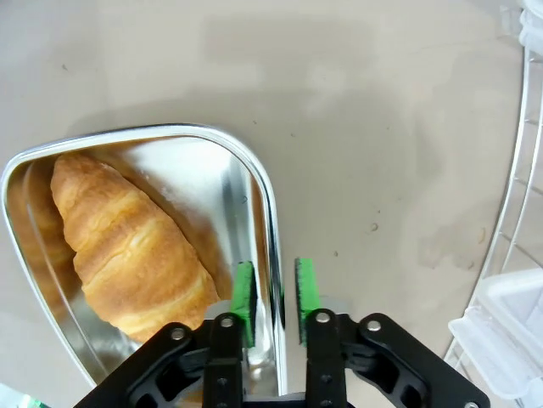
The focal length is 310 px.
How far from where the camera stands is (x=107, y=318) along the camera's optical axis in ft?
0.447

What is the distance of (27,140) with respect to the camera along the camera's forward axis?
0.145 meters

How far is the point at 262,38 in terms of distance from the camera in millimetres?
127

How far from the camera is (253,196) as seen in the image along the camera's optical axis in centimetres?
15.6

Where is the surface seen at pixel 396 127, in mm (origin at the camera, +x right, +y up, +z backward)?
(63, 42, -143)

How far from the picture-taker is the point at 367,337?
9.2 cm

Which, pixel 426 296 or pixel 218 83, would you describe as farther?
pixel 426 296

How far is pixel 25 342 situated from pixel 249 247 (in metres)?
0.279

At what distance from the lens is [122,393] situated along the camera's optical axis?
2.70 inches

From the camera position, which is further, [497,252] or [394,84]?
[497,252]

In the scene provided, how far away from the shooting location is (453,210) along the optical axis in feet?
0.530

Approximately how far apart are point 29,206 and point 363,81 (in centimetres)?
17.4

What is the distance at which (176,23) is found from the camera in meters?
0.123

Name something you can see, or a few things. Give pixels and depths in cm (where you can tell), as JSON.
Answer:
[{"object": "tin", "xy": [255, 195]}, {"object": "croissant", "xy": [128, 246], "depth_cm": 13.1}]

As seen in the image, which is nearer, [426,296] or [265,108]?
[265,108]

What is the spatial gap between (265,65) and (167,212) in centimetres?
9.0

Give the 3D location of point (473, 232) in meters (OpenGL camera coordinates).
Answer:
(0.129, -0.014, -0.168)

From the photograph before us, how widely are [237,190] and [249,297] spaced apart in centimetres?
5.8
